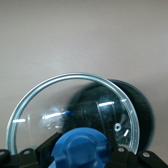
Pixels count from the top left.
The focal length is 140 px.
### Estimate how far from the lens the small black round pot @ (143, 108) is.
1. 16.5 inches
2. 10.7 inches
2.

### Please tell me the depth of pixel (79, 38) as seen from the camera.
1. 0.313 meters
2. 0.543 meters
1.

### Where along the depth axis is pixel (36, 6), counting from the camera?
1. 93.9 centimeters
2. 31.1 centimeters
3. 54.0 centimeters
2.

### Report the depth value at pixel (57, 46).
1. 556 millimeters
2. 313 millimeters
2.

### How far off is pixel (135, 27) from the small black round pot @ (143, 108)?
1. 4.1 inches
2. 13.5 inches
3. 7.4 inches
3.

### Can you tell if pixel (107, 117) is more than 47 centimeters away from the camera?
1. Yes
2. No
2.

